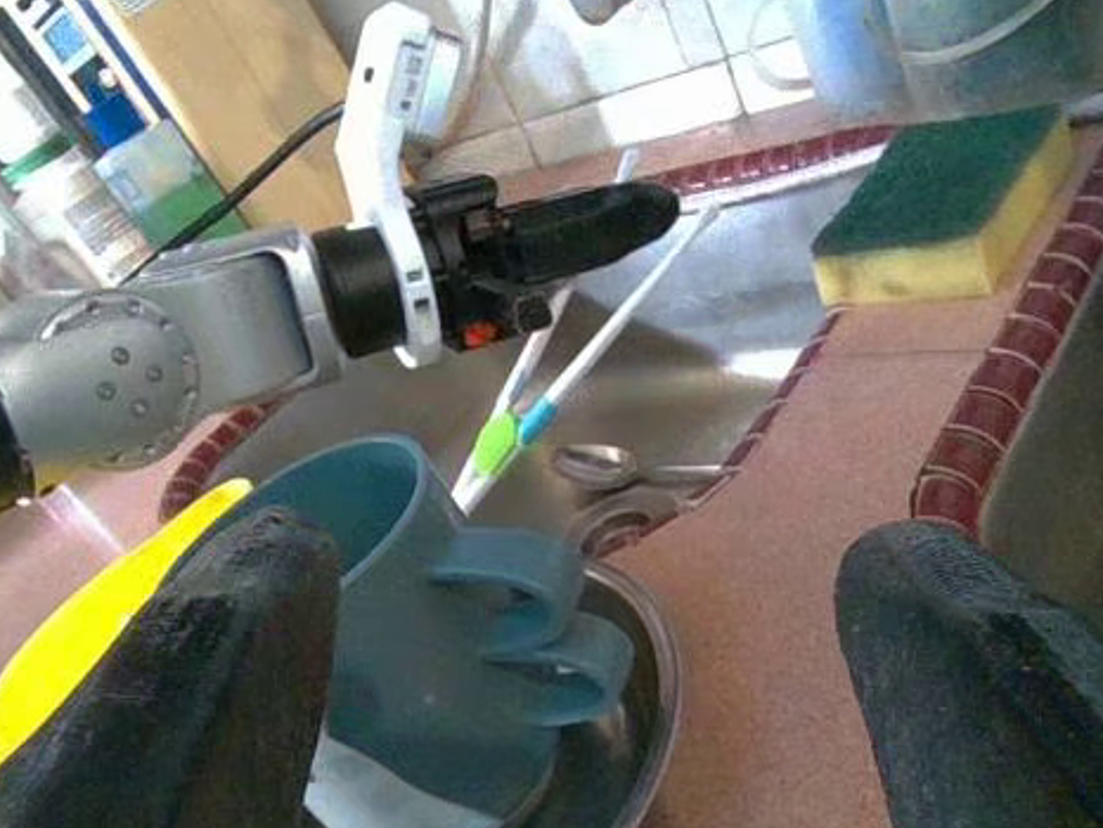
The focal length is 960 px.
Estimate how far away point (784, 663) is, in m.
0.256
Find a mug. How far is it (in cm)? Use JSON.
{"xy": [467, 658], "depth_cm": 22.1}
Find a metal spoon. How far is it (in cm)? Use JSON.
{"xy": [600, 469], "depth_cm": 66.2}
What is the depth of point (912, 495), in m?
0.282
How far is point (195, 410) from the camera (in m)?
0.313
